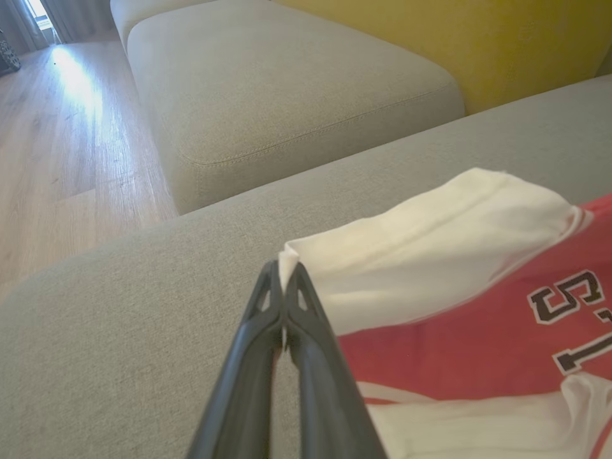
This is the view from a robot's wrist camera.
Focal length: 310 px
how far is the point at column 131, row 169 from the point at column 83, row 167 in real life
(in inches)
Around 8.3 inches
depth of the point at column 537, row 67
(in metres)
Around 0.579 metres
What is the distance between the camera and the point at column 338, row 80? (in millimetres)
Around 565 millimetres
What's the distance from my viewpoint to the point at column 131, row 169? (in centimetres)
Around 107.7 centimetres
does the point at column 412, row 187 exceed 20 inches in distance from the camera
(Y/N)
N
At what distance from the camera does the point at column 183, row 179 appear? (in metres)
Around 0.487 metres
